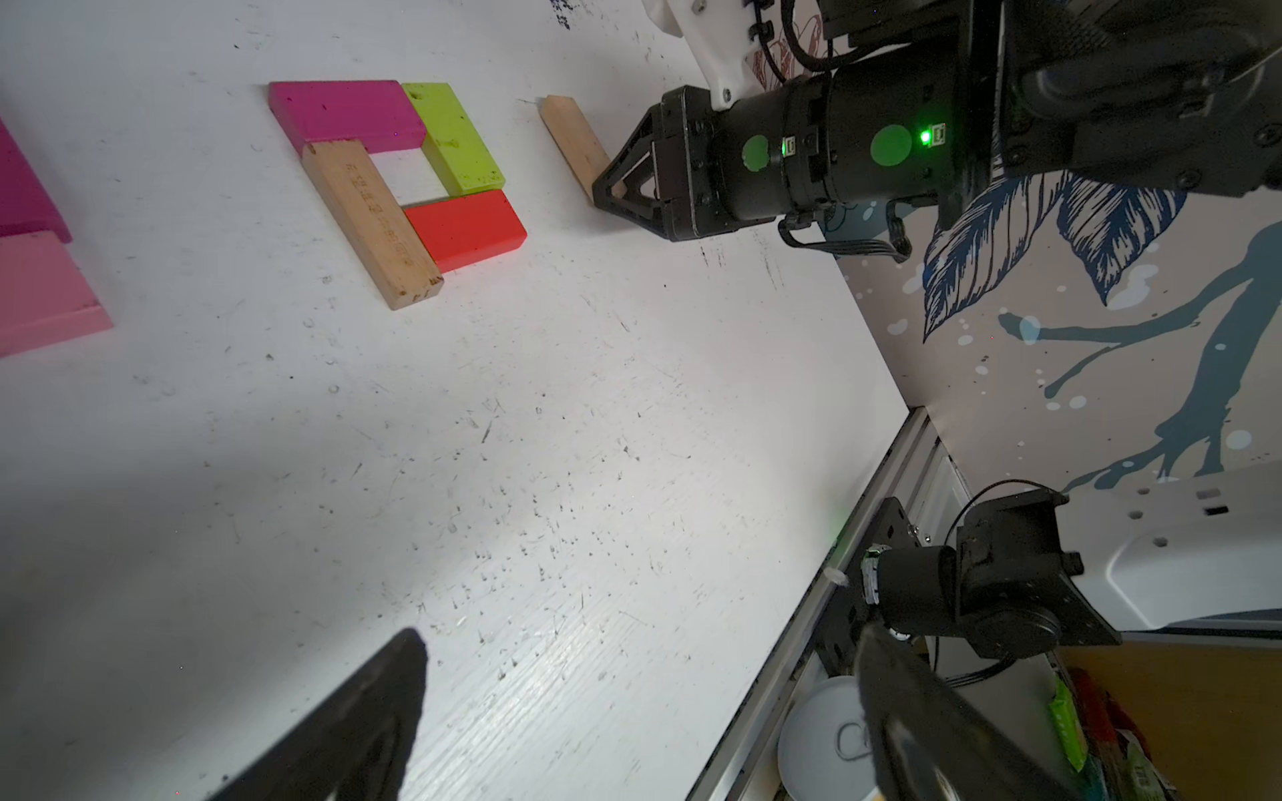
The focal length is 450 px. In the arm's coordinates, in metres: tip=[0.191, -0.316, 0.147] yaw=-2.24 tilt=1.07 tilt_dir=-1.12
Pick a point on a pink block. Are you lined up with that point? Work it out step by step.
Pink block: at (322, 109)
Where the gripper would land if lowered straight down: (443, 632)
Offset right in the picture: about -0.098 m
Offset up in the picture: about 0.207 m
Picture right, in the arm's axes = (cos(yaw), sin(yaw)) = (cos(-2.24), sin(-2.24)) = (-0.620, -0.784)
Picture up, in the arm's axes = (-sin(yaw), cos(yaw)) = (0.784, -0.620)
Move = offset right * picture right + offset up * picture up = -0.098 * (-0.620, -0.784) + 0.207 * (0.784, -0.620) = (0.223, -0.052) m
Target = tip + move = (0.191, -0.316) + (0.223, -0.052) = (0.414, -0.368) m
Distance to move = sqrt(0.223^2 + (-0.052)^2) = 0.229 m
Lined up (within 0.02 m)? 0.229 >= 0.02, so no
